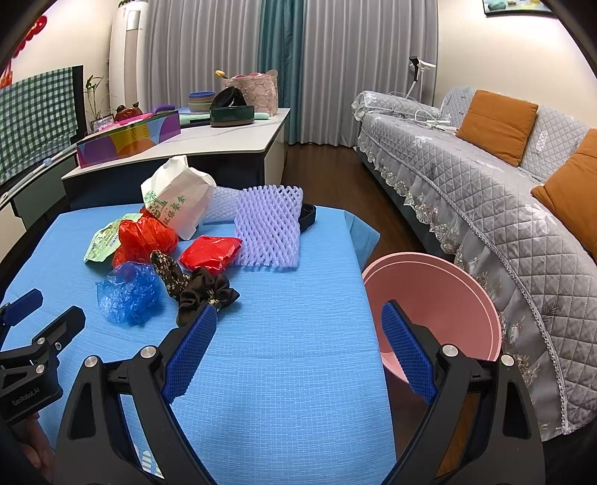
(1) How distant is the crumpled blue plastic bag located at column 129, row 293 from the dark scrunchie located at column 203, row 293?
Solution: 9.2 centimeters
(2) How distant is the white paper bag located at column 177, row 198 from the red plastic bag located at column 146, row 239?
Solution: 8.4 centimeters
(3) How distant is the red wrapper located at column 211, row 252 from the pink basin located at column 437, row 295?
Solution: 39.1 centimeters
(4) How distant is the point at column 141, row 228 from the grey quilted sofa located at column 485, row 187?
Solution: 68.4 centimeters
